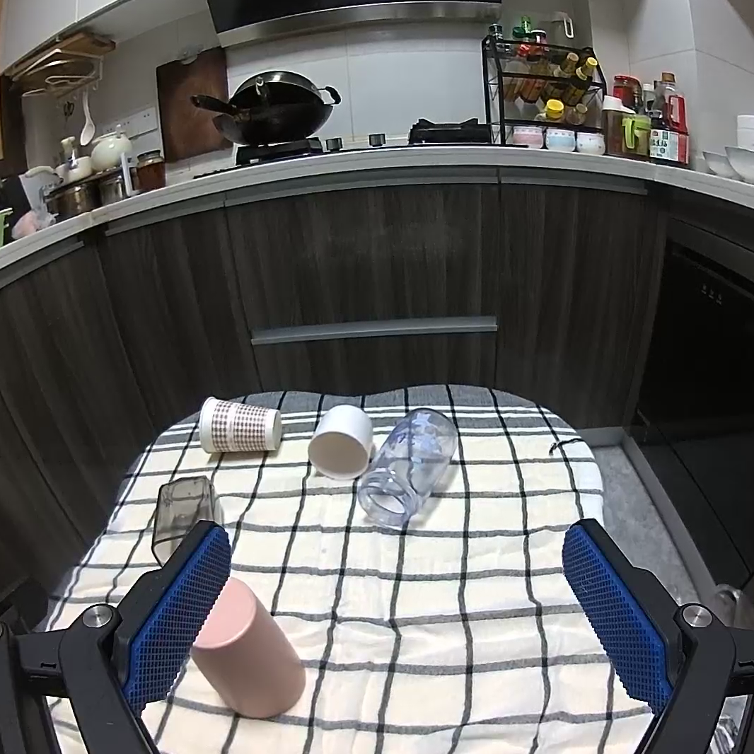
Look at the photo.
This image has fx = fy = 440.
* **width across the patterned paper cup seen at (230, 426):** 59 millimetres.
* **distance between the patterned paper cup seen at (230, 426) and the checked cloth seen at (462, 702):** 396 millimetres.
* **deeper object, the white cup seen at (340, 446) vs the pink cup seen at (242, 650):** The white cup.
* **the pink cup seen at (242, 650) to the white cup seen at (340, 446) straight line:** 268 millimetres.
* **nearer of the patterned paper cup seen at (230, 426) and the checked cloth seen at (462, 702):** The checked cloth.
